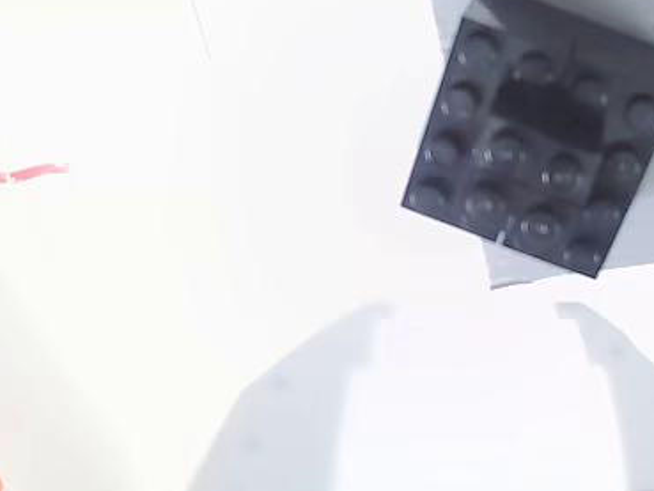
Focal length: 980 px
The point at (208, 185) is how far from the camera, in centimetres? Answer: approx. 18.2 cm
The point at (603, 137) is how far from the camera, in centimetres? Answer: approx. 13.1 cm
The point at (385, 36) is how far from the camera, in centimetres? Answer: approx. 15.6 cm
